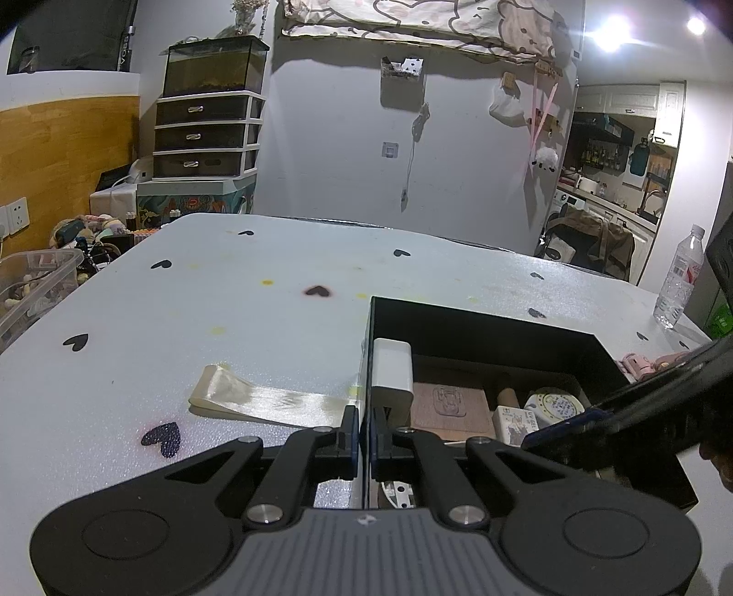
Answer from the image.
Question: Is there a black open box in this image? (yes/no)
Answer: yes

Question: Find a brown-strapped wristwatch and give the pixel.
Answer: brown-strapped wristwatch not found

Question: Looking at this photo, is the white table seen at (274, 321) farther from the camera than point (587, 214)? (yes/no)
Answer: no

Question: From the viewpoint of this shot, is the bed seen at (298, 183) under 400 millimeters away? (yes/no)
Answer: no bed visible

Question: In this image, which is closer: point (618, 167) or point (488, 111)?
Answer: point (488, 111)

